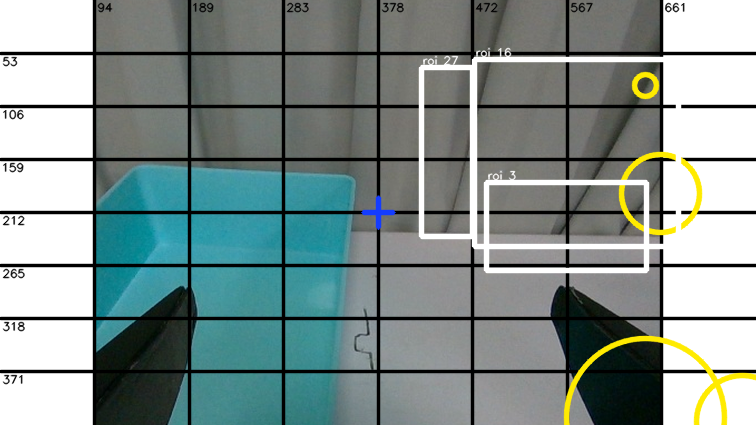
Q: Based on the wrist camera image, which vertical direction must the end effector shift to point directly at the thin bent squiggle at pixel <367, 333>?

down

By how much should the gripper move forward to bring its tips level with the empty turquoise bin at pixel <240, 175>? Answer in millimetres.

around 338 millimetres

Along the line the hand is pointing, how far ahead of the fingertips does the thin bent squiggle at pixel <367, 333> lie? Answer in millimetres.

around 218 millimetres

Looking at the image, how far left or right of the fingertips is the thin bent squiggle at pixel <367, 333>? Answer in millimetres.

29 millimetres to the right

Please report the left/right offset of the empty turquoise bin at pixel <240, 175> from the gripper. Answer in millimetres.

99 millimetres to the left

